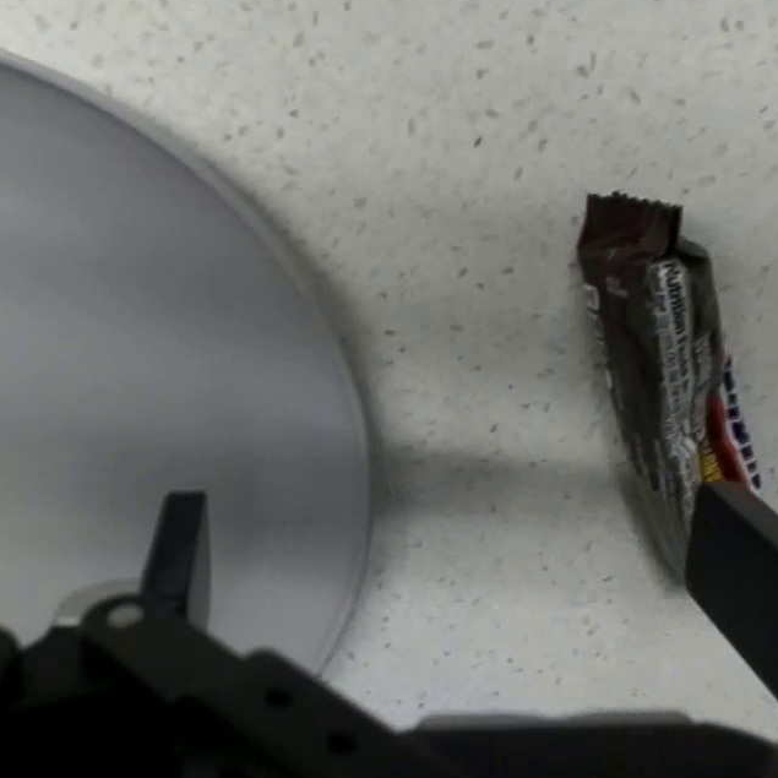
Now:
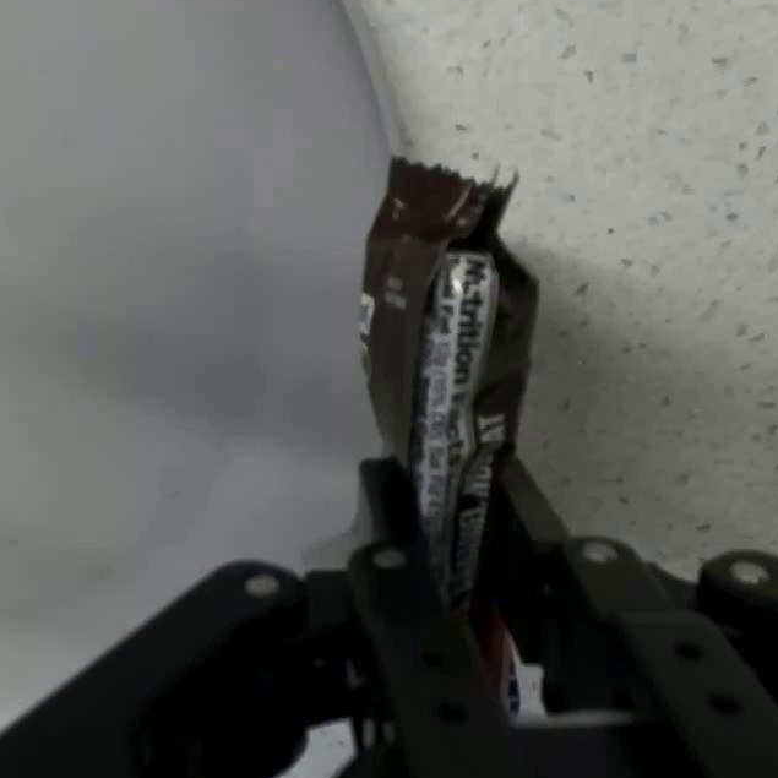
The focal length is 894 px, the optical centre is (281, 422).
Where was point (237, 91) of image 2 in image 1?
[219, 333]
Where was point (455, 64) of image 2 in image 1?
[379, 290]
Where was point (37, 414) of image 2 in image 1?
[88, 574]
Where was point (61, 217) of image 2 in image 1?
[93, 434]
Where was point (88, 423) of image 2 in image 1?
[129, 574]
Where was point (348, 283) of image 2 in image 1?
[319, 452]
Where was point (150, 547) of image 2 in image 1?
hidden
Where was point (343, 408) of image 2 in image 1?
[326, 538]
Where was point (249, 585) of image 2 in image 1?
on the gripper
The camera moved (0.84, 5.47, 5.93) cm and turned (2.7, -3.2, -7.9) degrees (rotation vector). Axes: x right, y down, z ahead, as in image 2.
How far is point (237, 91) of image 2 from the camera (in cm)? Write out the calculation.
Same point in image 1: (219, 333)
Lens distortion: small
Without the rotation = (219, 333) rotated by (-2.7, 3.2, 7.9) degrees = (279, 371)
Shift in y = 371 - 91 = 280 px
Pixels from centre = 371 - 422 = -51 px
Depth = (focal length × move down - pixels from centre × move ahead) / shift = (894 × 5.47 - (-51) × 5.93) / 280 = (4890.18 - (-302.43)) / 280 = 5192.61 / 280 = 18.5 cm
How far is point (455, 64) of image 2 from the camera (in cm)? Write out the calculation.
Same point in image 1: (379, 290)
Lens distortion: small
Without the rotation = (379, 290) rotated by (-2.7, 3.2, 7.9) degrees = (443, 350)
Shift in y = 350 - 64 = 286 px
Pixels from centre = 350 - 422 = -72 px
Depth = (focal length × move down - pixels from centre × move ahead) / shift = (894 × 5.47 - (-72) × 5.93) / 286 = (4890.18 - (-426.96)) / 286 = 5317.14 / 286 = 18.6 cm
